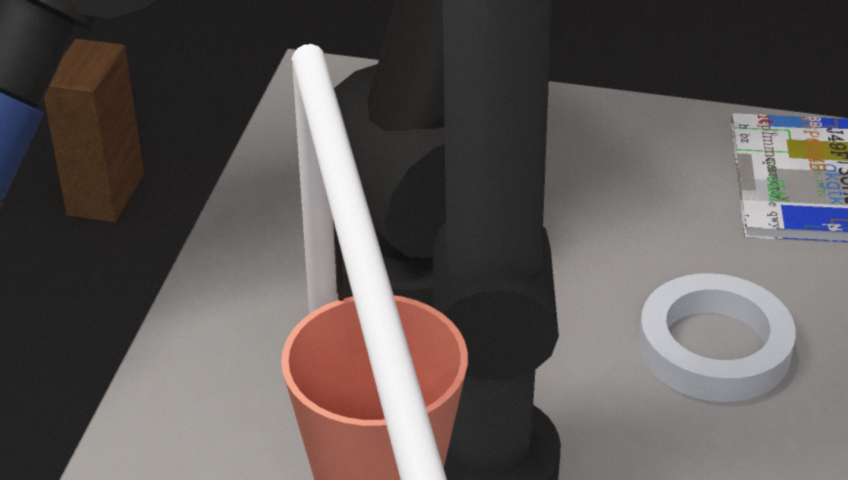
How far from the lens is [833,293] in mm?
1194

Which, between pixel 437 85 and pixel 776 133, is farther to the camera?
pixel 776 133

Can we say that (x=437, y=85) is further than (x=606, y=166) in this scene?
No

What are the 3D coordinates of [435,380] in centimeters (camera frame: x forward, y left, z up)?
(68.9, -0.5, -6.3)

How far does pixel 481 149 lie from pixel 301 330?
21.2 cm

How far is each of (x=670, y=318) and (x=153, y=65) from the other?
6.875 feet

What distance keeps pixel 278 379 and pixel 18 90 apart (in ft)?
0.968

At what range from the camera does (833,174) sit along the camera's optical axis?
4.234ft

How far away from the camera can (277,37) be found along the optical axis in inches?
124.42

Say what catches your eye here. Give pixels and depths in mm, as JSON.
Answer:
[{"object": "cup", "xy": [350, 388], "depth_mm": 705}]

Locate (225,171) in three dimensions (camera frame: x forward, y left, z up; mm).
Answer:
(1313, 169, 58)

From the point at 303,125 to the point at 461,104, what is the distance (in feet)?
0.503

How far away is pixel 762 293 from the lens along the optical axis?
3.800ft

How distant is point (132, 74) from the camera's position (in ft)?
10.031

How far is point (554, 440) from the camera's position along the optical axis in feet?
3.379

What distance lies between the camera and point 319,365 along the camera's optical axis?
27.01 inches

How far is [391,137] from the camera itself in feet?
3.625

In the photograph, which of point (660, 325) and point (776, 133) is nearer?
point (660, 325)
